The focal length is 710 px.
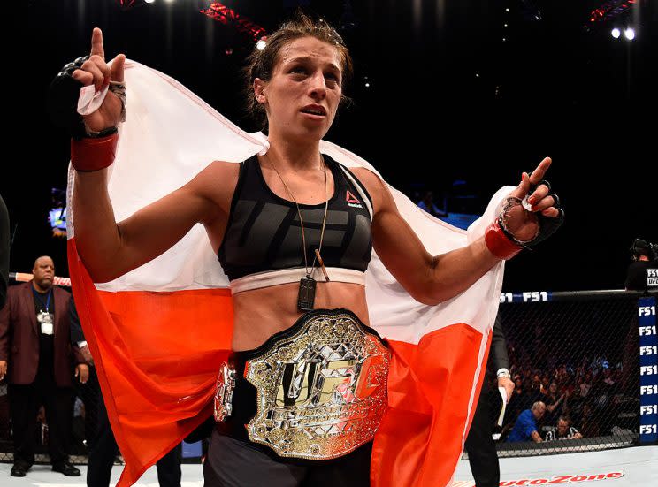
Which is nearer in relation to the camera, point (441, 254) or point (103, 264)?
point (103, 264)

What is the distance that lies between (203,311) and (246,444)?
1.51 feet

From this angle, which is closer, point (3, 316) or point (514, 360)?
point (3, 316)

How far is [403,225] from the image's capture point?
1.75 m

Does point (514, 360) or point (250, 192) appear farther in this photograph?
point (514, 360)

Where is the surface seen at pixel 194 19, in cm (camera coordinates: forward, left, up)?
(897, 170, 283)

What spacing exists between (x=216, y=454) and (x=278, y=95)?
786 mm

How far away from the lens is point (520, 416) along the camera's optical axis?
583cm

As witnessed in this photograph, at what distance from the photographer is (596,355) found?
7.06 meters

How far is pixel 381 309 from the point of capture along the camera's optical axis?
6.33ft

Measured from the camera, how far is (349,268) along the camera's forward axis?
151cm

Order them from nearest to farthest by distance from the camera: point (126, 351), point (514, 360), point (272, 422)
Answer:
1. point (272, 422)
2. point (126, 351)
3. point (514, 360)

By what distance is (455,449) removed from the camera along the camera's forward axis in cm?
162

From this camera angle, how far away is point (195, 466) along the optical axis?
4.82m

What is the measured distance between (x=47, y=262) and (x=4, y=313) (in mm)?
425

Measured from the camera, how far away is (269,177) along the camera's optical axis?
156cm

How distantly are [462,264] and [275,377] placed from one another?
0.57 m

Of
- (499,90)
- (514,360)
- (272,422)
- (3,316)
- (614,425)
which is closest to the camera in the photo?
(272,422)

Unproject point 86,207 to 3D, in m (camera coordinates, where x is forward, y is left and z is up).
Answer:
(1.35, 0.46, 0.07)

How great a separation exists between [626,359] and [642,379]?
399mm

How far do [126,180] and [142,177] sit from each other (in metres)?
0.04

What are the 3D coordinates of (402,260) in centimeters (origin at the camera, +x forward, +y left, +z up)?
(174, -18, -4)

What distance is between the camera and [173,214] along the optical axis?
4.87ft
